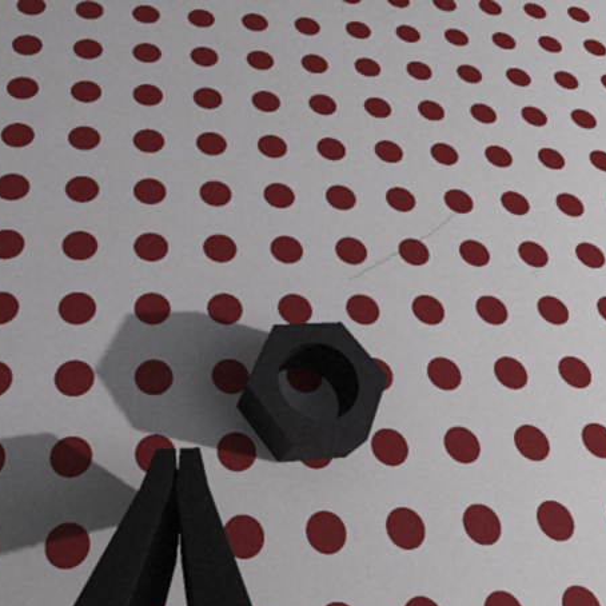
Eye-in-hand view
> What 3D move, in the hand's own frame, puts the fingertips on the nut?
Right by 0.041 m, up by 0.020 m, forward by 0.025 m
> In the wrist-mounted camera's picture, how far above or below the tool's aim does the spot at (305, 36) appear?
Up by 0.119 m
> Does the end effector need a leftward or rightward shift to align with the spot at (305, 36)?
Right
> If we only count the gripper's forward direction, how far is the spot at (305, 36) from the fingertips?
Approx. 0.130 m
